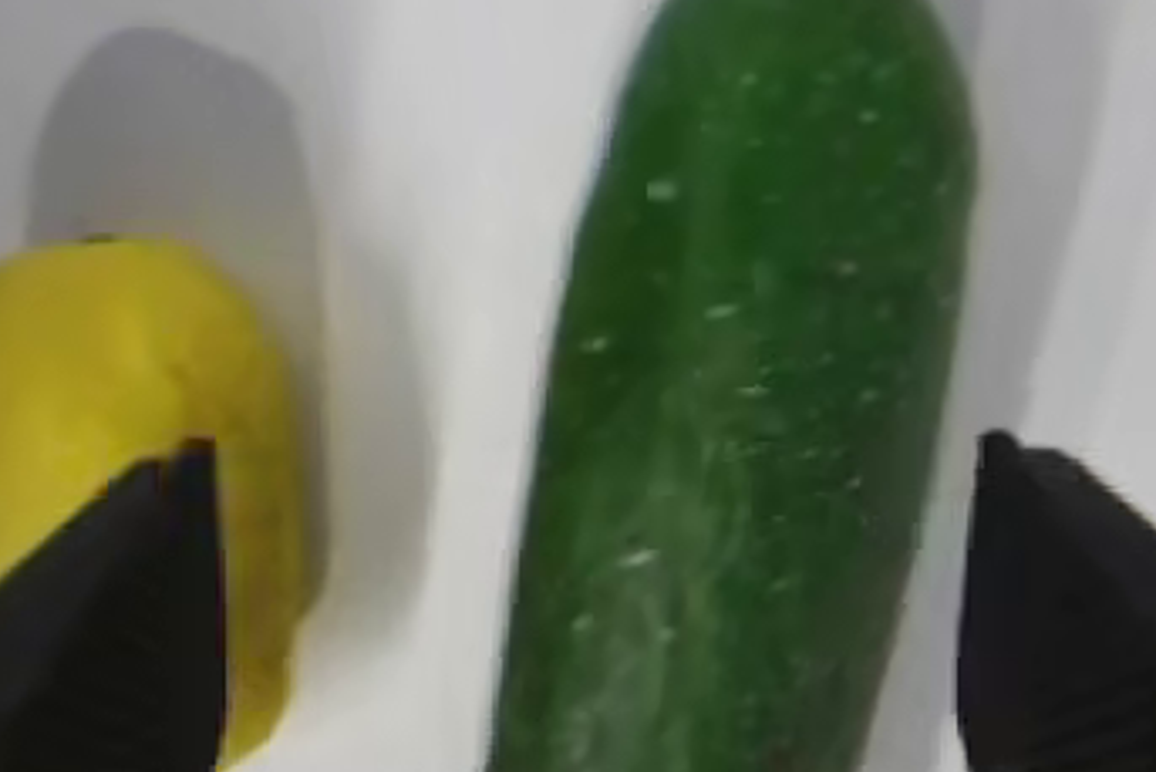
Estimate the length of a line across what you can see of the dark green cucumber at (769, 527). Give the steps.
Real size ≈ 4.5 cm
Opposite edges: (532, 488), (915, 551)
Size in pixels = sqrt((915 - 532)^2 + (551 - 488)^2) = 388 px
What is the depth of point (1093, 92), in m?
0.202
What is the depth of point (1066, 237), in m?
0.205
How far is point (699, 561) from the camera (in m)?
0.181
